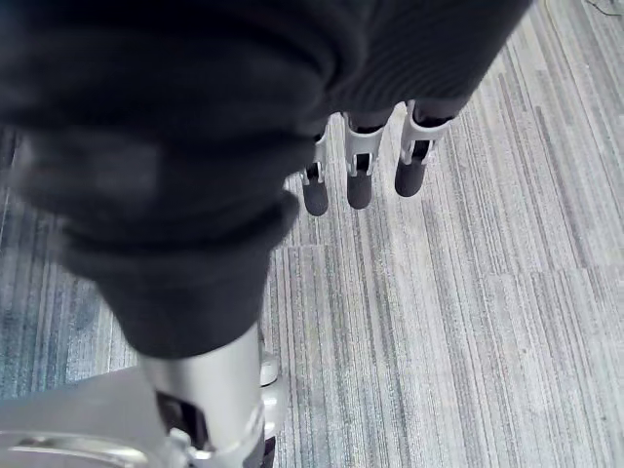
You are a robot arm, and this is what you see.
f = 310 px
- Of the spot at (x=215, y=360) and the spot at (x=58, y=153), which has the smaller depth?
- the spot at (x=58, y=153)
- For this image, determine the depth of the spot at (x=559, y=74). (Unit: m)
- ~0.729 metres
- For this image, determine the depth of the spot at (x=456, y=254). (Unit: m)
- ~0.624 metres
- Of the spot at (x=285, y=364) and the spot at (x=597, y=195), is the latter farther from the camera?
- yes
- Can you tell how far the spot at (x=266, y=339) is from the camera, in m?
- ~0.557 metres
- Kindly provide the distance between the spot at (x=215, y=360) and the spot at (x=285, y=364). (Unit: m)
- ~0.516 metres
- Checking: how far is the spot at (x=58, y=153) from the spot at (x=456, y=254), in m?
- ~0.681 metres
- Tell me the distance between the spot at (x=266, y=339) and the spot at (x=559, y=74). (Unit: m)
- ~0.912 metres
